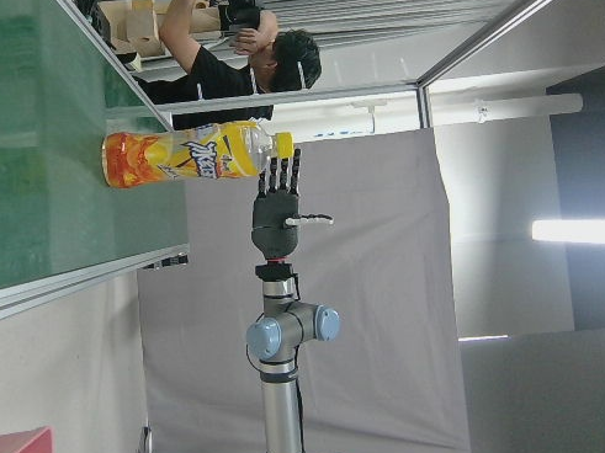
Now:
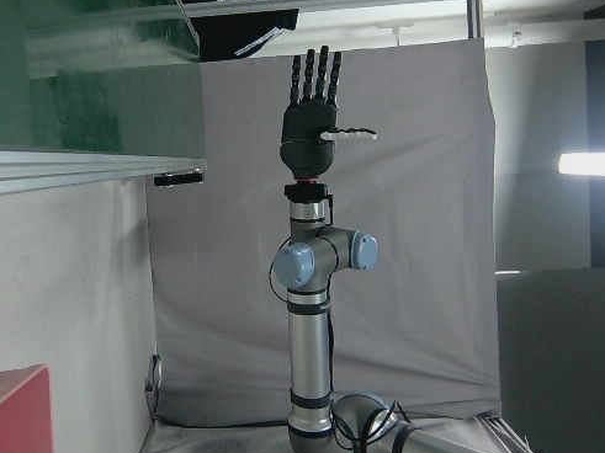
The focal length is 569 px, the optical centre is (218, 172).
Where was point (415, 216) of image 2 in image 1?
[382, 288]
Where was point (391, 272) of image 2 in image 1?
[362, 342]
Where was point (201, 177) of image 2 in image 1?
[185, 259]
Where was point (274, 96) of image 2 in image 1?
[250, 182]
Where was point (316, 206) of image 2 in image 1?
[284, 283]
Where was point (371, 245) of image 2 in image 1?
[333, 318]
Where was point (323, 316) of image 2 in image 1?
[292, 384]
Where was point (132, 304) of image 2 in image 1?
[123, 377]
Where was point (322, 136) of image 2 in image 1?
[286, 221]
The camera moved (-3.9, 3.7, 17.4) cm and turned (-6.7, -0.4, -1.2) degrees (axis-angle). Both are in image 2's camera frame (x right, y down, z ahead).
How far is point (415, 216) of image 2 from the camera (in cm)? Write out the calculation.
In image 1: (382, 288)
Lens distortion: small
Without the rotation = (382, 288) rotated by (6.7, 0.4, 1.2) degrees = (382, 224)
Disparity in x = 382 - 415 = -33 px
Pixels from centre = 382 - 218 = 164 px
Depth = (focal length * move right - pixels from centre * move ahead) / disparity = (569 * (-3.9) - 164 * 17.4) / (-33) = (-2219.1 - 2853.6) / (-33) = -5072.7 / (-33) = 153.7 cm
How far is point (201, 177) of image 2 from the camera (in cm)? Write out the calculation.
In image 1: (185, 259)
Lens distortion: small
Without the rotation = (185, 259) rotated by (6.7, 0.4, 1.2) degrees = (188, 191)
Disparity in y = 191 - 177 = 14 px
Pixels from centre = 191 - 172 = 19 px
Depth = (focal length * move down - pixels from centre * move ahead) / disparity = (569 * 3.7 - 19 * 17.4) / 14 = (2105.3 - 330.6) / 14 = 1774.7 / 14 = 126.8 cm
